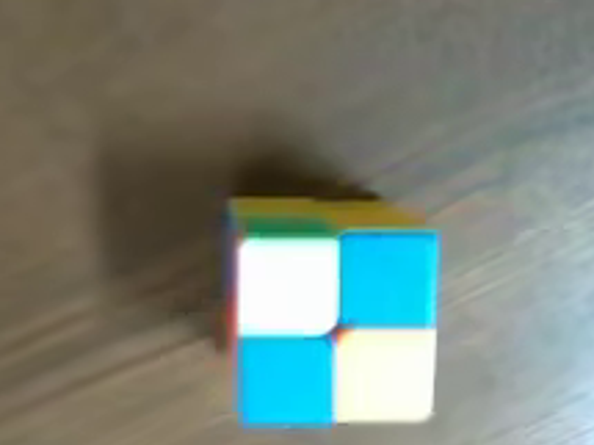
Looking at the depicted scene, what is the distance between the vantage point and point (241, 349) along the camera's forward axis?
8.95 inches

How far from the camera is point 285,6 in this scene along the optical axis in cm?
26.1

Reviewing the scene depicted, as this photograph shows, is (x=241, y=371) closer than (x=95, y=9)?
Yes

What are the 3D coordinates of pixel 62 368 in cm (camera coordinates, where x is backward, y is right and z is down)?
(-27.6, -7.4, 4.6)

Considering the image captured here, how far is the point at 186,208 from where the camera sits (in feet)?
0.885

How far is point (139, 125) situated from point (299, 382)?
3.53 inches

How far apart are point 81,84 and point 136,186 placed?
3.5 cm

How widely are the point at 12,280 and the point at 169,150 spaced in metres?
0.063

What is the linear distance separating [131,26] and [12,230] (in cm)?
7.2

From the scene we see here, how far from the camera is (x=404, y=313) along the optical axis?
0.230 m

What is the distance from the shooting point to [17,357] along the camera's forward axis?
27.3 centimetres

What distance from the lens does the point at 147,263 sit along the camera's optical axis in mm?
272

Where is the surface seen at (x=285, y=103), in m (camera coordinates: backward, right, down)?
(-0.267, -0.004, -0.035)

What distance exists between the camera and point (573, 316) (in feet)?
0.955

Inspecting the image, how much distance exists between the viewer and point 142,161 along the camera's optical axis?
26.5 cm

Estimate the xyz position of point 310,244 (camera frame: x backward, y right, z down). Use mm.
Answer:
(-224, 3, 5)

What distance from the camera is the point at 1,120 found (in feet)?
0.844

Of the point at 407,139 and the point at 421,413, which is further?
the point at 407,139

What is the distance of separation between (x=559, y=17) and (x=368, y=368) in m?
0.119

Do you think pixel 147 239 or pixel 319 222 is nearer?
pixel 319 222

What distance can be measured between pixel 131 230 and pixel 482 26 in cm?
11.9
